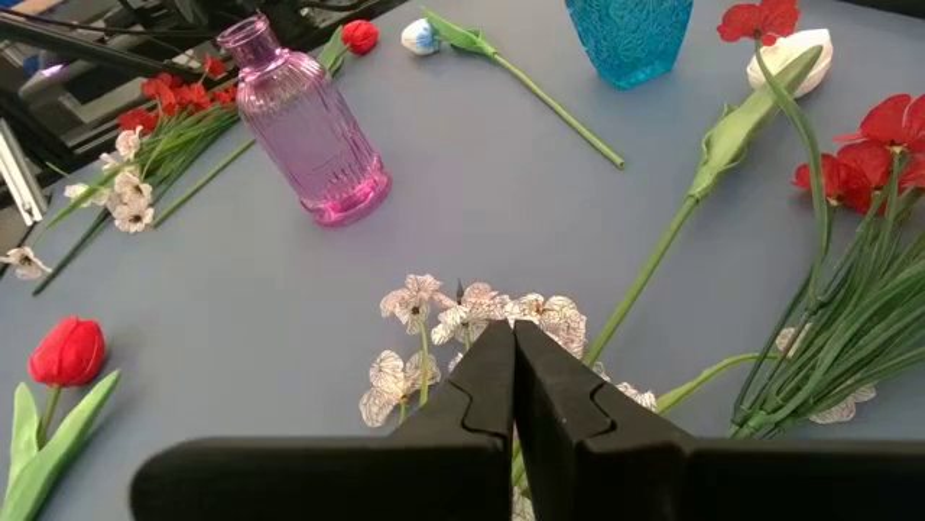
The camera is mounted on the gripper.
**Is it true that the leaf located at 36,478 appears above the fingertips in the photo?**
No

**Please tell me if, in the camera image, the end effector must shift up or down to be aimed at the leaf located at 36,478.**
Down

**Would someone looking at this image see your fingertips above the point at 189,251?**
No

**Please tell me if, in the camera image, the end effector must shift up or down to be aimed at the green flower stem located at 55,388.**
Down

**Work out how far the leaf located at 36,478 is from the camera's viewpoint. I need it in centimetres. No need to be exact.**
24 cm

